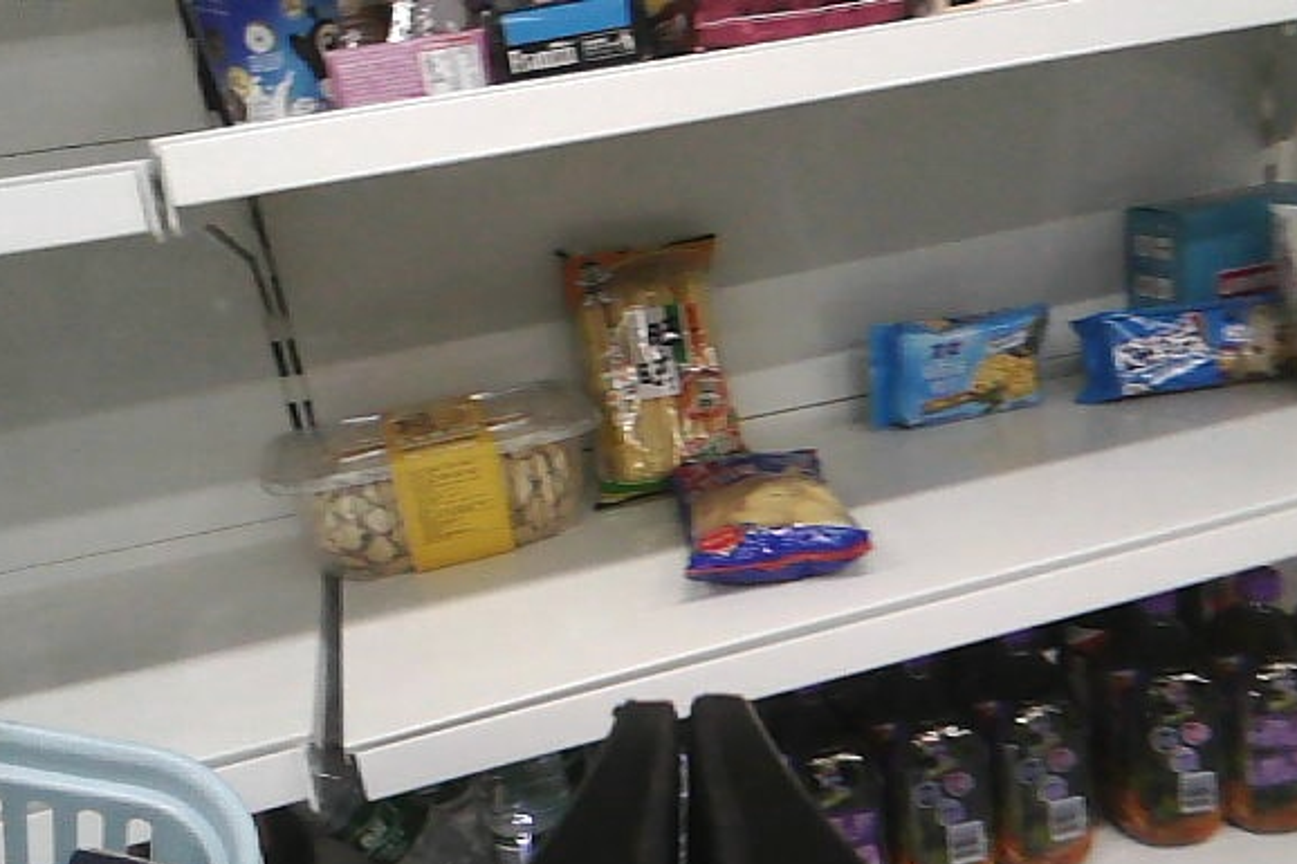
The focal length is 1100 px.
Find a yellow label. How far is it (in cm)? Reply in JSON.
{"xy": [445, 461], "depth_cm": 74.6}
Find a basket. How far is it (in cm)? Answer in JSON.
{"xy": [41, 795], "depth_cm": 38.7}
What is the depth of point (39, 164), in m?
0.78
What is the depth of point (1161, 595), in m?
0.82
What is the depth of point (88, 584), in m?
0.85
